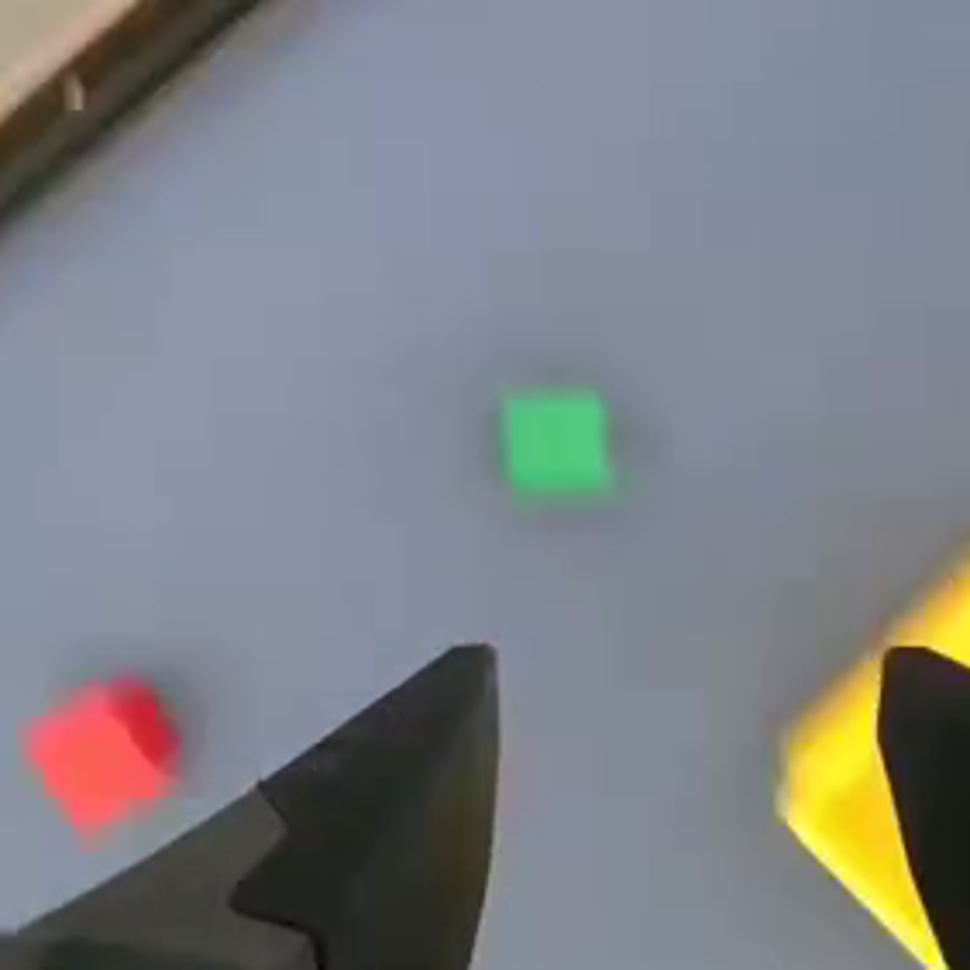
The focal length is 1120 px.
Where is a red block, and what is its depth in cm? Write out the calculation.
Pixel: (101, 744)
Edge pixels: (77, 697), (136, 806)
Size in the image = sqrt((136 - 77)^2 + (806 - 697)^2) = 124 px
Real size: about 3.7 cm
Distance from the camera = focal length * real size / size in the image = 1120 * 3.7 / 124 = 33.4 cm
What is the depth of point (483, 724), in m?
0.09
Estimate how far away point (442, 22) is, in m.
0.35
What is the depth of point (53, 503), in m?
0.35
